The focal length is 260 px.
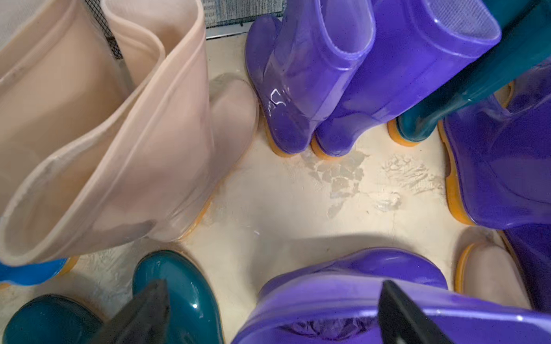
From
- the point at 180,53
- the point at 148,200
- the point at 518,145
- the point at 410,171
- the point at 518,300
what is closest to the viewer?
the point at 180,53

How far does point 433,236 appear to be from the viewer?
1.331 ft

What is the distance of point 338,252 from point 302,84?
9.77 inches

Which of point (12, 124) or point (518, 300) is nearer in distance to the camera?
point (12, 124)

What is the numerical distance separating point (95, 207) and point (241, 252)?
10.31 inches

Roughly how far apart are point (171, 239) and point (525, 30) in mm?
413

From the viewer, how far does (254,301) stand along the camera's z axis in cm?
35.6

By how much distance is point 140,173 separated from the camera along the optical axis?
153mm

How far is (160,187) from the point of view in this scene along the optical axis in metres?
0.193

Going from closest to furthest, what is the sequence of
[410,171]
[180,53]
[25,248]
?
[25,248]
[180,53]
[410,171]

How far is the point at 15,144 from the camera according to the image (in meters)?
0.160

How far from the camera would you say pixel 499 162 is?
13.46 inches

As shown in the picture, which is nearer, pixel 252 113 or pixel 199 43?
pixel 199 43

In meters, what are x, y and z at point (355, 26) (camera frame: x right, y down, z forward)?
(0.052, -0.089, 0.163)

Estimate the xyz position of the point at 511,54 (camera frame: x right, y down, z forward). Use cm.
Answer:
(21.9, -10.2, 23.6)

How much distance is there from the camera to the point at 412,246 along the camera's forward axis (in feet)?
1.308

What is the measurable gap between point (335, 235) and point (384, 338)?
0.301m

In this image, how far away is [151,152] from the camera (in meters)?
0.154

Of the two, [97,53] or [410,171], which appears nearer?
[97,53]

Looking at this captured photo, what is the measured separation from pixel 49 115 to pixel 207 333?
0.839 feet

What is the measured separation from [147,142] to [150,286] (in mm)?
78

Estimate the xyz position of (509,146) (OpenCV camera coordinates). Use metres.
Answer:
(0.289, -0.031, 0.325)

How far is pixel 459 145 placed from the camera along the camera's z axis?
0.396 metres
